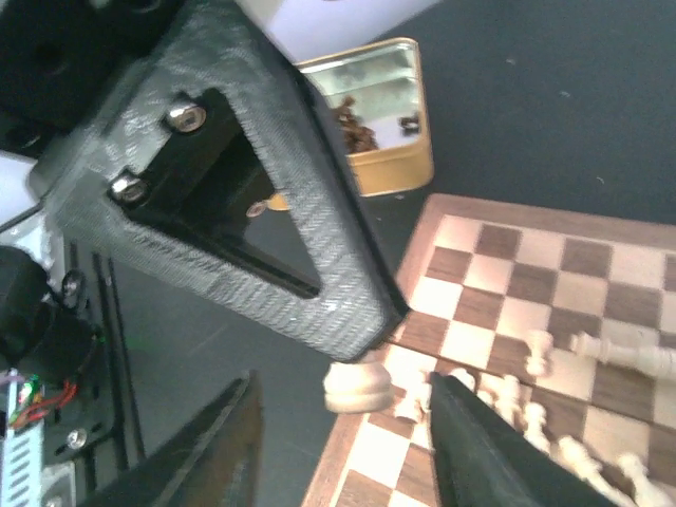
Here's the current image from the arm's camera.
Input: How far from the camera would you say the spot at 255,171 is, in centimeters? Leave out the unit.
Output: 12.0
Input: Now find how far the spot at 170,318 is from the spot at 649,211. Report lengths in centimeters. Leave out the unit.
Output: 43.3
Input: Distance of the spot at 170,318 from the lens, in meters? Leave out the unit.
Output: 0.410
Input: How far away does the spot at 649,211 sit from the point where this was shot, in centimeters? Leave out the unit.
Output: 32.5
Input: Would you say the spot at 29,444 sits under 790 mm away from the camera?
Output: yep
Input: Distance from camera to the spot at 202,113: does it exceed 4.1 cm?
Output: yep
